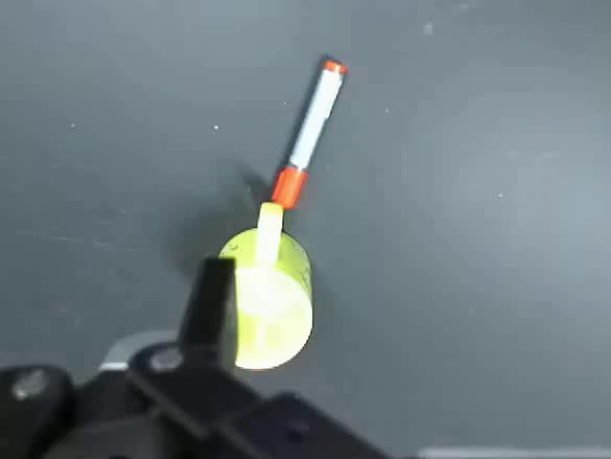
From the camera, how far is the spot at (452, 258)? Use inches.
26.8 inches from the camera.
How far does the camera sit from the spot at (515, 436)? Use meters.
Approximately 0.742 meters.
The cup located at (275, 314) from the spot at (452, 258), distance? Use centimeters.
Best guess: 17.9 centimeters.
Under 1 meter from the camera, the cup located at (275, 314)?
yes
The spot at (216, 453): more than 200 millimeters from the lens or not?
no
